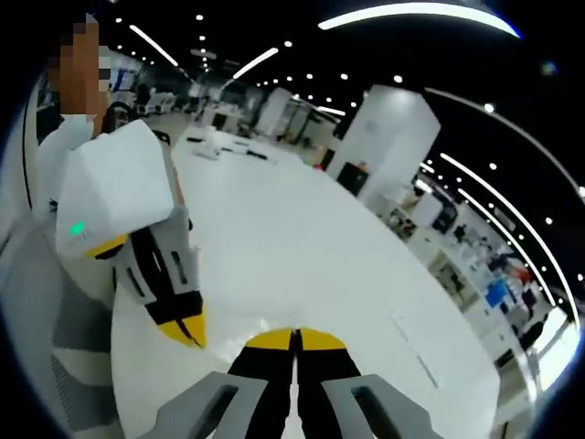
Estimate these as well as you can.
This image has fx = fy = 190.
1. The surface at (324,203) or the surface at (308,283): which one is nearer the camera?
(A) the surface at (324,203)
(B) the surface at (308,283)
B
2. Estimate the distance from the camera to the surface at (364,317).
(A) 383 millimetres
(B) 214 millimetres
A
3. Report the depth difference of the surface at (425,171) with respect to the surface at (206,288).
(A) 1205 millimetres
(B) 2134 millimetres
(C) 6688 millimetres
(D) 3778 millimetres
D
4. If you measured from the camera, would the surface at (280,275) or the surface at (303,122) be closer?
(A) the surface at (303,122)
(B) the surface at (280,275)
B
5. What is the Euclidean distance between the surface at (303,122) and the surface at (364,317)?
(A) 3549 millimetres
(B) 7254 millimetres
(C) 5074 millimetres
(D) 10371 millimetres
C
